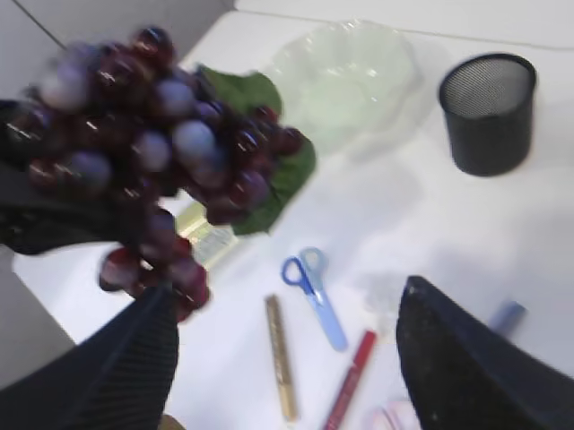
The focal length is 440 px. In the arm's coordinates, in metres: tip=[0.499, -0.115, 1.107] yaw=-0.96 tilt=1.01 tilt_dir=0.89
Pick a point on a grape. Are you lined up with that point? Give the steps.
Grape: at (152, 150)
Spot straight below the gripper: (432, 400)
Offset right in the picture ≈ -0.075 m
Offset up in the picture ≈ 0.085 m
Picture right, in the arm's axes = (cos(yaw), sin(yaw)) = (cos(-0.96), sin(-0.96)) = (0.574, -0.819)
Picture up, in the arm's axes = (-sin(yaw), cos(yaw)) = (0.819, 0.574)
Move = offset right × picture right + offset up × picture up = -0.075 × (0.574, -0.819) + 0.085 × (0.819, 0.574) = (0.027, 0.110) m
Goal = tip + move = (0.499, -0.115) + (0.027, 0.110) = (0.526, -0.005) m
Length of the move = √(0.027² + 0.110²) = 0.113 m
Lined up (within 0.02 m)? 0.113 ≥ 0.02, so no
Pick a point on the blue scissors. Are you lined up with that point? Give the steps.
Blue scissors: at (309, 264)
Spot straight below the gripper: (432, 400)
Offset right in the picture ≈ -0.111 m
Offset up in the picture ≈ 0.148 m
Picture right, in the arm's axes = (cos(yaw), sin(yaw)) = (cos(-0.96), sin(-0.96)) = (0.574, -0.819)
Picture up, in the arm's axes = (-sin(yaw), cos(yaw)) = (0.819, 0.574)
Move = offset right × picture right + offset up × picture up = -0.111 × (0.574, -0.819) + 0.148 × (0.819, 0.574) = (0.057, 0.176) m
Goal = tip + move = (0.499, -0.115) + (0.057, 0.176) = (0.556, 0.061) m
Length of the move = √(0.057² + 0.176²) = 0.185 m
Lined up (within 0.02 m)? 0.185 ≥ 0.02, so no
